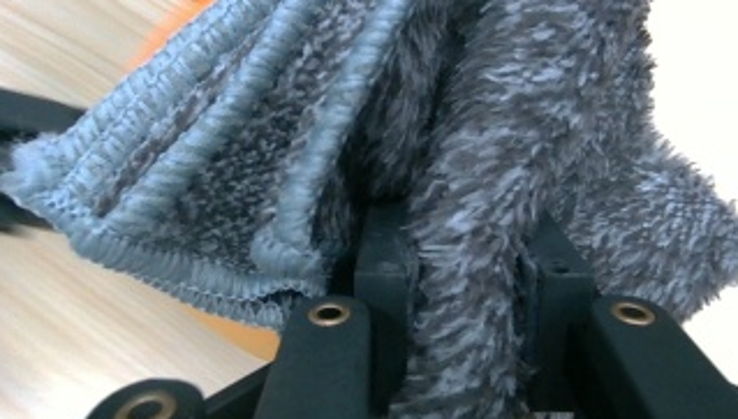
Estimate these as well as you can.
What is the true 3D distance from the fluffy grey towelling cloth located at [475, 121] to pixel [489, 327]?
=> Going straight from the fluffy grey towelling cloth located at [475, 121] to pixel [489, 327] covers 3.3 cm.
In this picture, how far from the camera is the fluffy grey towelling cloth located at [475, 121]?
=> The camera is separated from the fluffy grey towelling cloth located at [475, 121] by 8.2 cm.
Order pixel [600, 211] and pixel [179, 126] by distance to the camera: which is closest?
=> Between pixel [600, 211] and pixel [179, 126], the lens is nearest to pixel [179, 126].
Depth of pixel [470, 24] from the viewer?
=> The depth of pixel [470, 24] is 8.7 cm.
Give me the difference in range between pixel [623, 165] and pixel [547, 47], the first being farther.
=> Taking pixel [547, 47] as the reference, pixel [623, 165] is farther away by 2.6 cm.
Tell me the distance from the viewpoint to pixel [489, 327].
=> Looking through the camera, pixel [489, 327] is about 7.5 cm away.
